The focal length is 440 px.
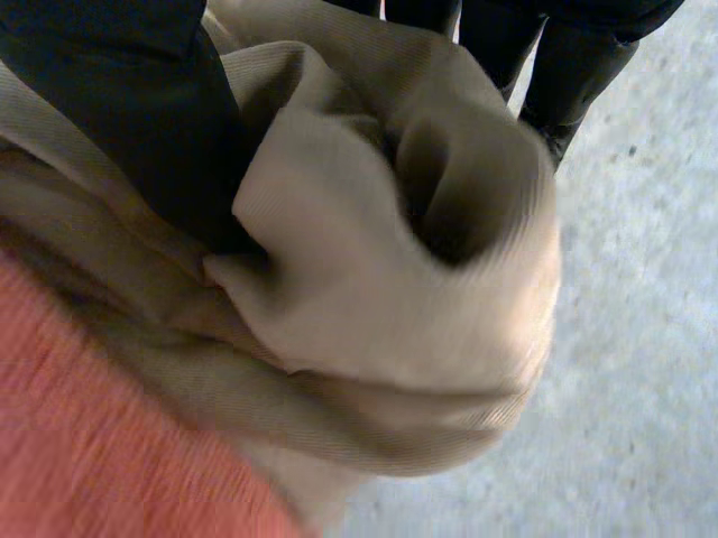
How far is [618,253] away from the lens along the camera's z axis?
46.3cm

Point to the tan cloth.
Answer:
[381,291]

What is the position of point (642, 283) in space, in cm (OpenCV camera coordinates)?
(30.3, 1.9, 46.3)

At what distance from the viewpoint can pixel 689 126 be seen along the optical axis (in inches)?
17.60

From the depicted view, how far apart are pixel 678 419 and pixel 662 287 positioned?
0.144m

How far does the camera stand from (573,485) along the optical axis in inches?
19.07

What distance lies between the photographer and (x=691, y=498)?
473 mm

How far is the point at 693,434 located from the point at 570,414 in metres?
0.129

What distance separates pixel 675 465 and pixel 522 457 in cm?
16.1

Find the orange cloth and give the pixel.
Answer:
(101, 448)

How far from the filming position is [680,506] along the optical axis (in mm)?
475

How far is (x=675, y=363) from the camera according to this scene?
1.526ft

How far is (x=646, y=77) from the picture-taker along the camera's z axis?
0.448 metres

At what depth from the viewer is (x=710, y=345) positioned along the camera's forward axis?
0.460 m

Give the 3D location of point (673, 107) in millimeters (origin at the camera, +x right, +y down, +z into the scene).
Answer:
(326, -162, 447)

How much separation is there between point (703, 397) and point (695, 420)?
2.7 cm
